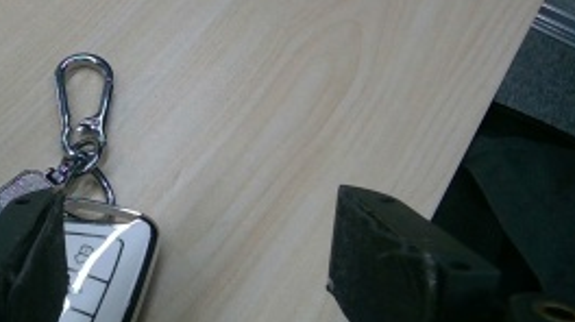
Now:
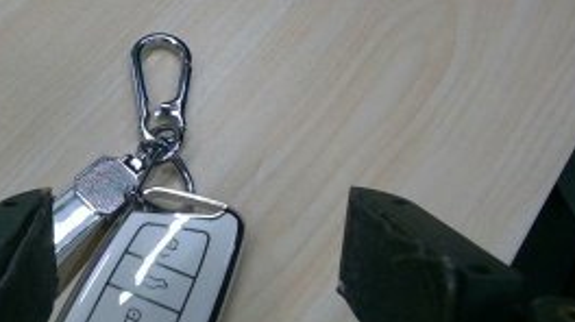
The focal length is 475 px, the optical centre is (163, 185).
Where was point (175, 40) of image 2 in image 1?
[97, 59]
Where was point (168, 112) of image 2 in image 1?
[90, 127]
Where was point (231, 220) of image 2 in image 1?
[145, 228]
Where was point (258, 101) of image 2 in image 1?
[177, 115]
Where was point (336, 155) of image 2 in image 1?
[250, 164]
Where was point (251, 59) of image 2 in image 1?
[171, 76]
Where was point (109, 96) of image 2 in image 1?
[35, 114]
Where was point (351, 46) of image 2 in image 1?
[265, 63]
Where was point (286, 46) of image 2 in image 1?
[204, 64]
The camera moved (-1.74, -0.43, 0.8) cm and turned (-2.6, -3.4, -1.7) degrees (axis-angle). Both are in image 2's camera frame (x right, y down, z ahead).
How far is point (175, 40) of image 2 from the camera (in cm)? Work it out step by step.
In image 1: (97, 59)
Lens distortion: small
Corrected for the turn = (97, 59) rotated by (2.6, 3.4, 1.7) degrees = (129, 35)
Shift in x = 129 - 175 = -46 px
Pixels from centre = 129 - 163 = -34 px
Depth = (focal length * move right - pixels from centre * move ahead) / shift = (475 * (-1.74) - (-34) * 0.8) / (-46) = (-826.5 - (-27.2)) / (-46) = -799.3 / (-46) = 17.4 cm
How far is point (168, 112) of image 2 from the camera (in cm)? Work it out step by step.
In image 1: (90, 127)
Lens distortion: small
Corrected for the turn = (90, 127) rotated by (2.6, 3.4, 1.7) degrees = (120, 104)
Shift in x = 120 - 168 = -48 px
Pixels from centre = 120 - 163 = -43 px
Depth = (focal length * move right - pixels from centre * move ahead) / shift = (475 * (-1.74) - (-43) * 0.8) / (-48) = (-826.5 - (-34.4)) / (-48) = -792.1 / (-48) = 16.5 cm
